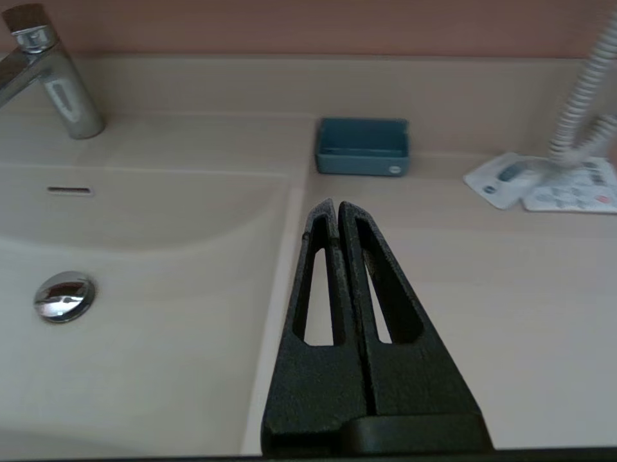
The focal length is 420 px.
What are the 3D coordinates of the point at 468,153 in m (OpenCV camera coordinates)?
(0.212, -0.102, 0.538)

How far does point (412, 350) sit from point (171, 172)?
452 millimetres

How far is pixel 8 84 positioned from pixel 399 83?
0.418m

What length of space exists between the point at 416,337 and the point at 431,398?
0.66 inches

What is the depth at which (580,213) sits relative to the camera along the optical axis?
0.470m

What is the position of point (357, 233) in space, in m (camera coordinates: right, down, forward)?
(0.013, 0.001, 0.112)

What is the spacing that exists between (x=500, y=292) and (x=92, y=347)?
45.3cm

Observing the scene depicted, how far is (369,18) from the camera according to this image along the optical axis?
1.464 feet

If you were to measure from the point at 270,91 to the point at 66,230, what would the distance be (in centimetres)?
33.7

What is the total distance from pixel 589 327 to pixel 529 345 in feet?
0.210

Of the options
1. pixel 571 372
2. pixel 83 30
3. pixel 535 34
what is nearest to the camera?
pixel 571 372

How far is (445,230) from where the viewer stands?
470 mm

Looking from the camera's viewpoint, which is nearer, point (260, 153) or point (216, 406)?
point (216, 406)

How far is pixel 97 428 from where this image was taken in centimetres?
40.2

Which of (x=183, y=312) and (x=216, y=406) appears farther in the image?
(x=183, y=312)

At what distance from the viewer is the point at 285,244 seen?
40.8cm

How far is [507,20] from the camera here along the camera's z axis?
0.425 metres

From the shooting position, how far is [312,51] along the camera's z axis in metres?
0.482

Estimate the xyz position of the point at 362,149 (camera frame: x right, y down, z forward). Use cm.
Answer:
(7.2, -10.7, 54.1)

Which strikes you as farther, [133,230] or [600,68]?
[133,230]

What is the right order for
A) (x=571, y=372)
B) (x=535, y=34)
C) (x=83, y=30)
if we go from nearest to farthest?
1. (x=571, y=372)
2. (x=535, y=34)
3. (x=83, y=30)

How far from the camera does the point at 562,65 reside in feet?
1.440

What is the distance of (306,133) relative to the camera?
510mm
